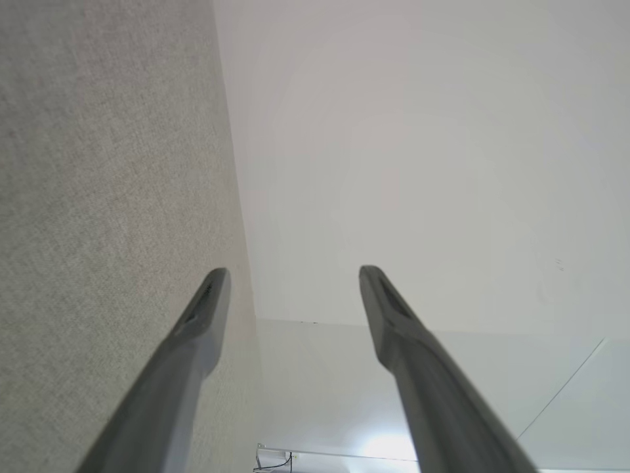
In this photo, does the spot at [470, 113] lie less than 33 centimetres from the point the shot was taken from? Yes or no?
No.
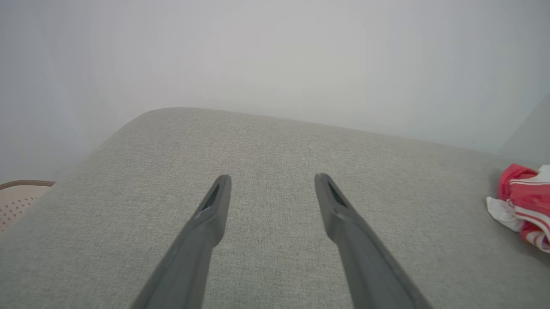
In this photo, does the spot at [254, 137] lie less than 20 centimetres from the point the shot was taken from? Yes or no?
No.
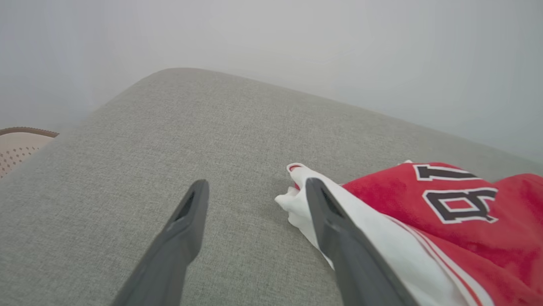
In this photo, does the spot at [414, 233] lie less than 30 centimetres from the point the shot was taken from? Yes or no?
Yes.
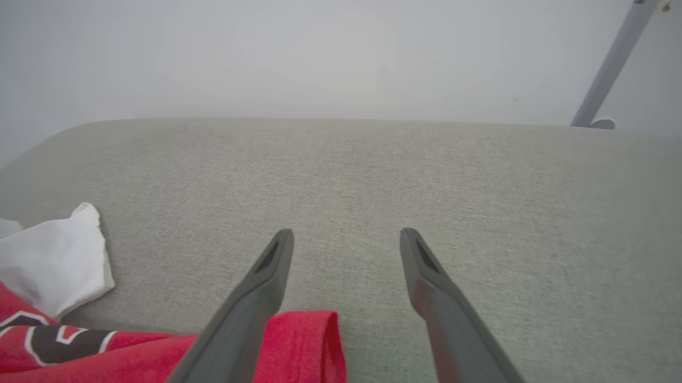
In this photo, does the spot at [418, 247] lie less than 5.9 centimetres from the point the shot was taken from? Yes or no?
No.
